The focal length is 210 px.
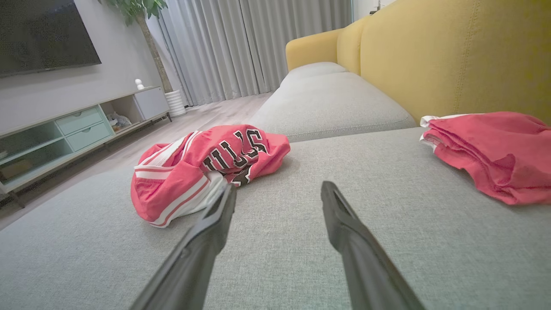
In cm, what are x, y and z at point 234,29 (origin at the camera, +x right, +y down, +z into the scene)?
(-64.1, -220.6, 324.1)

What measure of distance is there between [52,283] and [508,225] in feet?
1.557

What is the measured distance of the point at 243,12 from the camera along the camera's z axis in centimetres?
310.6

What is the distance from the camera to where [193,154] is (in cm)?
27.3

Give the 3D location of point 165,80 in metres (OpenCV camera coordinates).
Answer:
(-1.629, -1.343, 3.085)

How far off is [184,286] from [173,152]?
10.58 inches

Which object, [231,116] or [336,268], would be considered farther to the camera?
[231,116]

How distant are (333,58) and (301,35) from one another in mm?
1052

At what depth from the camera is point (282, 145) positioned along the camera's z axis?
1.050 feet

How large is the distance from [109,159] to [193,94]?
7.369 feet

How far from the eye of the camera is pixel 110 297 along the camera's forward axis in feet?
0.655

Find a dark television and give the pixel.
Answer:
[38, 38]

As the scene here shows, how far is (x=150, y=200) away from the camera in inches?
9.38

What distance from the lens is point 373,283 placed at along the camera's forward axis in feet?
0.197

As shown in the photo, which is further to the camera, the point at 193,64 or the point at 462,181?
the point at 193,64

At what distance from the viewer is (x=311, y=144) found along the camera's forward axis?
1.405ft

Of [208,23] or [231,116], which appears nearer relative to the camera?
[231,116]

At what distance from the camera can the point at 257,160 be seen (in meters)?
0.323
